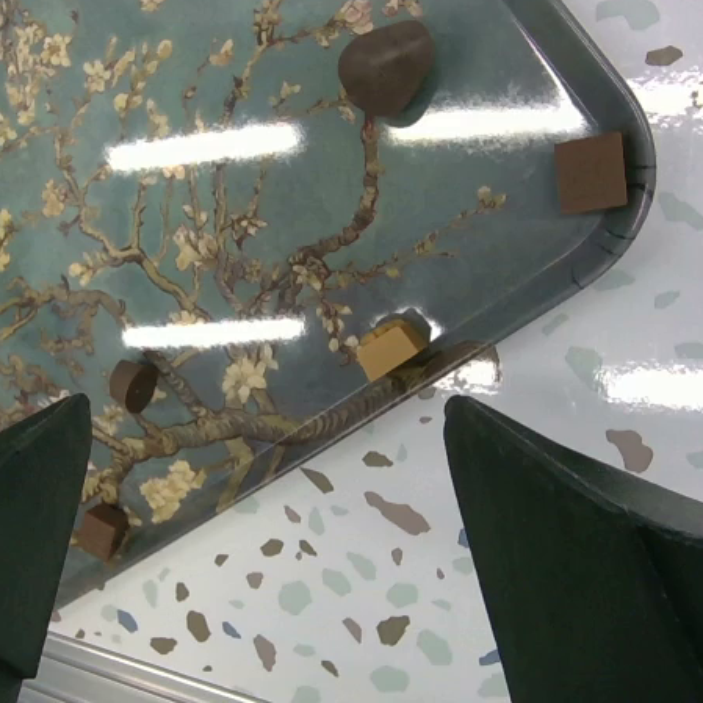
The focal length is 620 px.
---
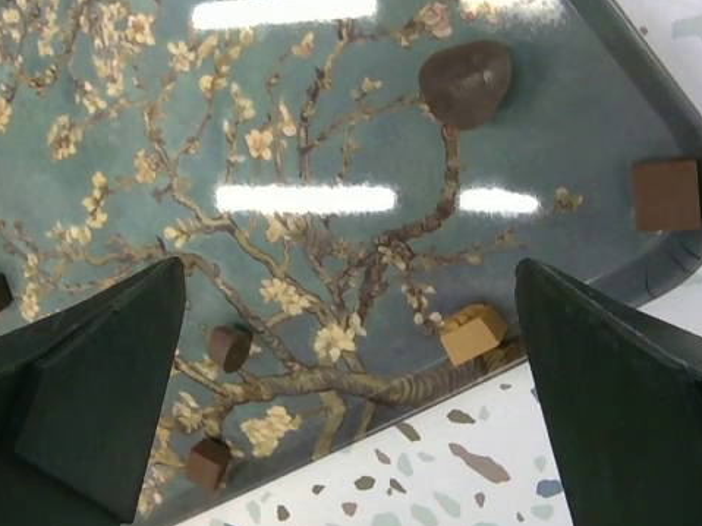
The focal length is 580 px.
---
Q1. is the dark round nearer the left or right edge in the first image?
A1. Left.

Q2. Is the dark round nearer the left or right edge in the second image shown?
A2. Right.

